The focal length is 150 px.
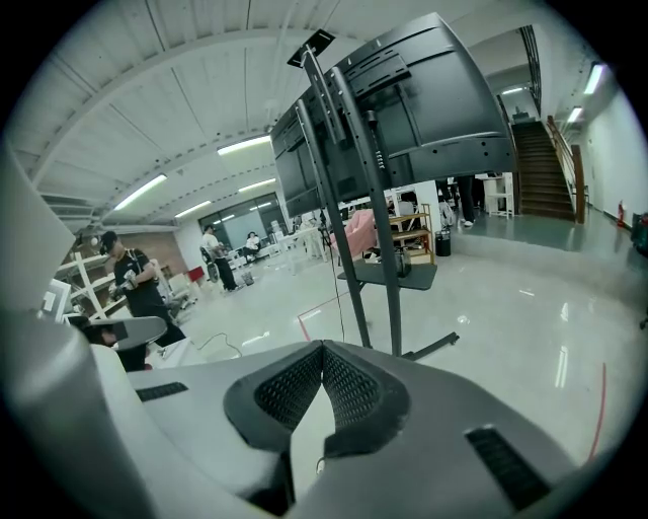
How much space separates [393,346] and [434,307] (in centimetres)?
78.3

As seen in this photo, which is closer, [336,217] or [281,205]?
[336,217]

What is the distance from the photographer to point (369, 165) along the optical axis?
0.432 meters

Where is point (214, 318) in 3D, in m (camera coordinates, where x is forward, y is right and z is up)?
(2.170, -1.844, -0.909)

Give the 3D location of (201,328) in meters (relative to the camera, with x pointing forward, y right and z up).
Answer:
(1.927, -1.918, -1.010)

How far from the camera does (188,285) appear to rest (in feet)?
10.988

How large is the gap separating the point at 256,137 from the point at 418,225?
9.787ft

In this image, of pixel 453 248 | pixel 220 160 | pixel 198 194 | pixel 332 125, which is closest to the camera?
pixel 332 125

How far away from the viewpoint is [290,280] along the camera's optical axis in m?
2.884

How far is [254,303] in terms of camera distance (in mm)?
2320

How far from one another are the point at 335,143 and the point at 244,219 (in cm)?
503.3

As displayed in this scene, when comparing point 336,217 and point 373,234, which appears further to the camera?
point 373,234

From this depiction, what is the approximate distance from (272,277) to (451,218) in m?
3.727

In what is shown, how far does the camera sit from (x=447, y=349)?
773 millimetres

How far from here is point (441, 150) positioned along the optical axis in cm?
33.3

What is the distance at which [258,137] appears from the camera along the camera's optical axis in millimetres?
1957

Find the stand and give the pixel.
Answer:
(384, 233)

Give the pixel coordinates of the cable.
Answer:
(339,304)

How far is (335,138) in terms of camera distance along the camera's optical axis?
49.8 centimetres
